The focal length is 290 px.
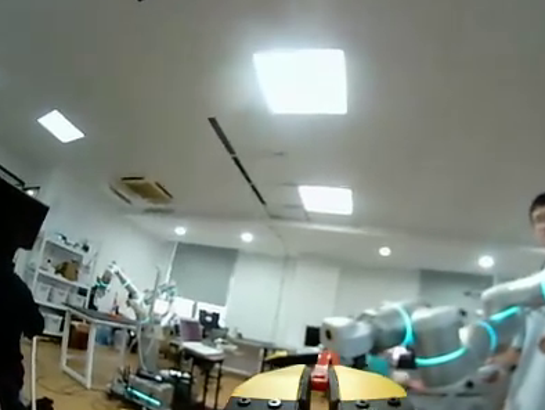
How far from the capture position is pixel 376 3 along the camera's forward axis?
4.112 feet

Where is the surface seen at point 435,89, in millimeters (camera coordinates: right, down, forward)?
(1052, -827, 1663)

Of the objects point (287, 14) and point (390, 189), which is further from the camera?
point (390, 189)

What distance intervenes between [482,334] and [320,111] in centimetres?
189.0

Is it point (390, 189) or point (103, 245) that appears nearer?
point (390, 189)

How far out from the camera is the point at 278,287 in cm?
501.6

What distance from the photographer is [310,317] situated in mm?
4676

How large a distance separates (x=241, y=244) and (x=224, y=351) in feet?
9.261

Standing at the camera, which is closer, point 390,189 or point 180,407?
point 180,407

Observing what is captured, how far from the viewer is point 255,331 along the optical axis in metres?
4.805

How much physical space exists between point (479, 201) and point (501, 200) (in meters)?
0.269

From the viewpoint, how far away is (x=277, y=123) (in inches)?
95.55

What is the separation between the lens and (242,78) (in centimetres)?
201.5

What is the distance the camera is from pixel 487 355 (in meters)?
0.472

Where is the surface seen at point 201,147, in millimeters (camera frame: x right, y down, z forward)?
(-747, -599, 2951)

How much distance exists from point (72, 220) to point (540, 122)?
19.880 feet

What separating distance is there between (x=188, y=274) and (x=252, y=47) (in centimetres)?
467.6

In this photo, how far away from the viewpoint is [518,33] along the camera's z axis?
1008 millimetres

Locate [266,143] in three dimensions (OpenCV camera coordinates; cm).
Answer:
(-6.9, -57.7, 271.7)

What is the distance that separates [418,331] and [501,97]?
75.14 inches

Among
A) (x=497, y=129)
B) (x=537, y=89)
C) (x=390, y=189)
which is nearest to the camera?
(x=537, y=89)

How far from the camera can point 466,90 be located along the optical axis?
5.137 ft

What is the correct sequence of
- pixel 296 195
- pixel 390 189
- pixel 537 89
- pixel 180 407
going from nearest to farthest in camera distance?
pixel 537 89 < pixel 180 407 < pixel 390 189 < pixel 296 195
